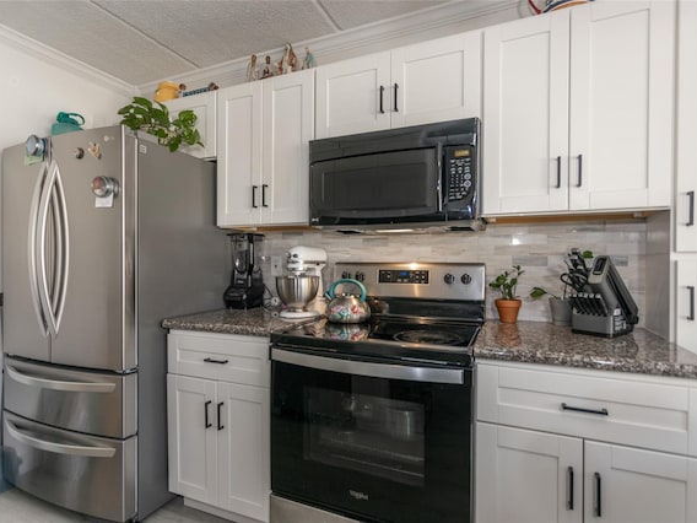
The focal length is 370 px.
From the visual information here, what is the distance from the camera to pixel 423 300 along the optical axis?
184 cm

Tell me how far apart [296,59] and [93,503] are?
248cm

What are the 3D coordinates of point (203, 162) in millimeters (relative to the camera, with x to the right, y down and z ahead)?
(-822, -559, 2100)

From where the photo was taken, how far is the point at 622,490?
3.53 feet

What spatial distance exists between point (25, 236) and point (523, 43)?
2.52 meters

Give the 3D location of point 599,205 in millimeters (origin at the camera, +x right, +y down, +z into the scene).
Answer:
(958, -213, 1363)

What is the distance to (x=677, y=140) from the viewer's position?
4.10 feet

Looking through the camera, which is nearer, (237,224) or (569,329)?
(569,329)

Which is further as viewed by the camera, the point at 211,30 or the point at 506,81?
the point at 211,30

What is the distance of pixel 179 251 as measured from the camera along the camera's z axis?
6.29 feet

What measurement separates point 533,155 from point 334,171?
86 cm

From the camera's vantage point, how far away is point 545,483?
1157mm

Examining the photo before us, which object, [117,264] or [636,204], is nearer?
[636,204]

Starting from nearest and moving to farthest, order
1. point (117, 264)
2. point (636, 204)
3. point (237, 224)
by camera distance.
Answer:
point (636, 204) → point (117, 264) → point (237, 224)

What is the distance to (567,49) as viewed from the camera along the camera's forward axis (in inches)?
54.9

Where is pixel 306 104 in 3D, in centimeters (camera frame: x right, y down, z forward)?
(-22, -81, 189)

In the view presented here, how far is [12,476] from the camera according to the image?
196 centimetres

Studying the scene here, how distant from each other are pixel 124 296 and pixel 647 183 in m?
2.16

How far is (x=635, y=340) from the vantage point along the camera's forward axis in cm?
131

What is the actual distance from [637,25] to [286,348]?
1789mm

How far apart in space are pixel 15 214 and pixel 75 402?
105cm

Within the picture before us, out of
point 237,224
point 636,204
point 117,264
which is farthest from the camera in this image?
point 237,224

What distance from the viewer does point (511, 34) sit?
4.84ft
